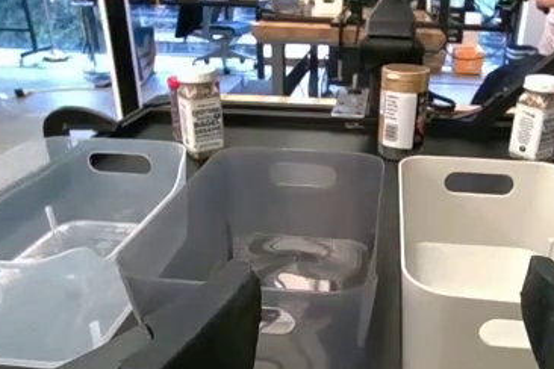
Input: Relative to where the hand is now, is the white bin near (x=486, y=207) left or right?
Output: right
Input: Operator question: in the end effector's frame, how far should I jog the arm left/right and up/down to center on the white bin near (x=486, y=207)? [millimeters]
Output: right by 117mm / down by 101mm
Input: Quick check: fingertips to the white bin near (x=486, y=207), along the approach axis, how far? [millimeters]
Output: approx. 319mm
